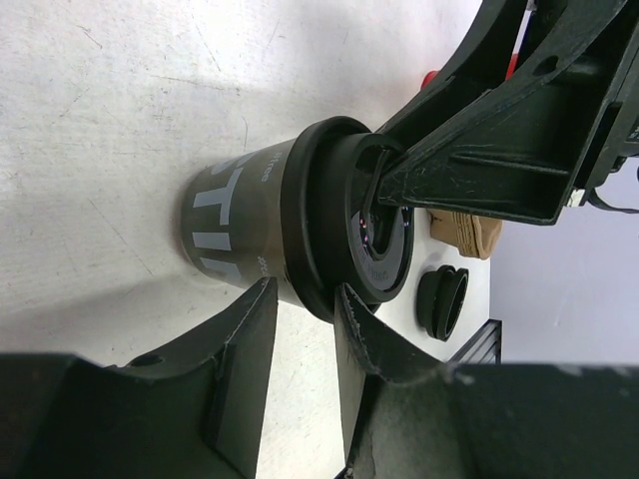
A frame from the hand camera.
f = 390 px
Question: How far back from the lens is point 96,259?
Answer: 7 in

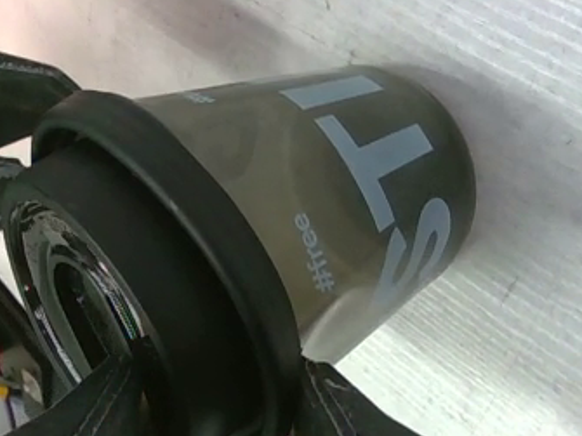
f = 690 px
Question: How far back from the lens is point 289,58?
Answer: 9 in

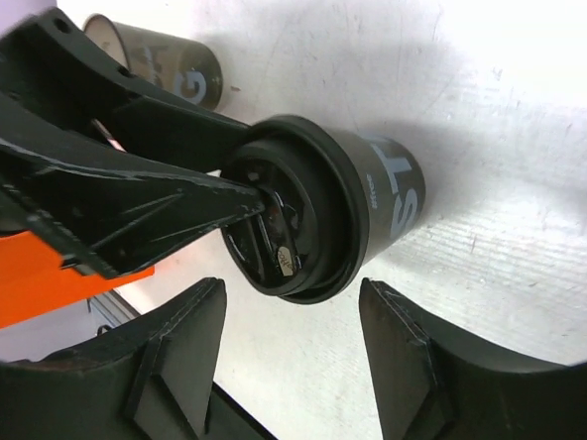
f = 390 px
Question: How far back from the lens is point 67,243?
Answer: 7 in

